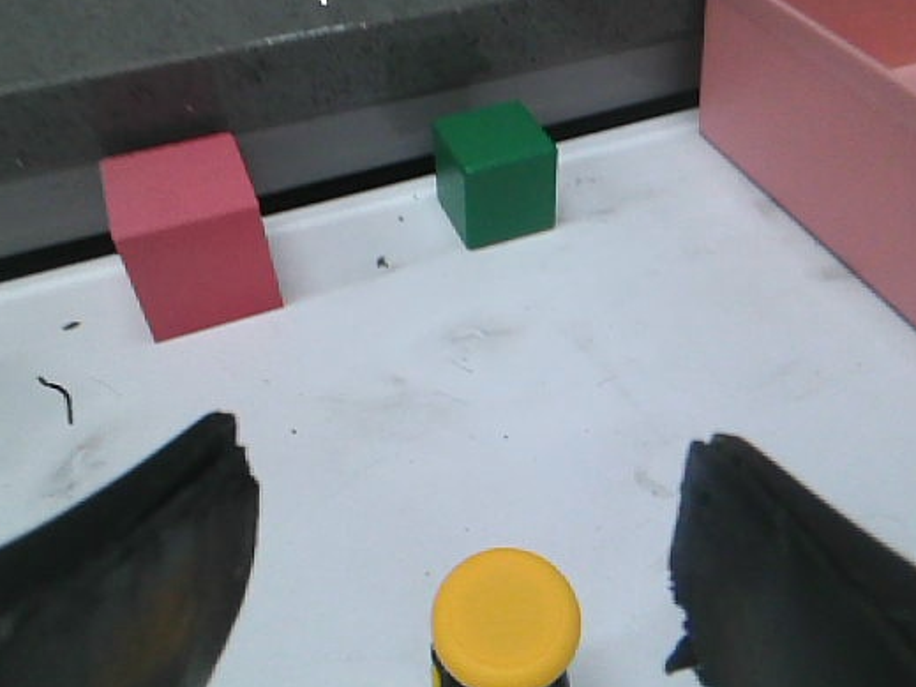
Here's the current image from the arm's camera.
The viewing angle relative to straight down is 44 degrees.
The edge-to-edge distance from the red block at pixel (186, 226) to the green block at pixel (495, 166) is 9.1cm.
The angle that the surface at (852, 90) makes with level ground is 86 degrees.
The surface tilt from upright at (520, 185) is 2 degrees.
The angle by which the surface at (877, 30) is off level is 89 degrees.
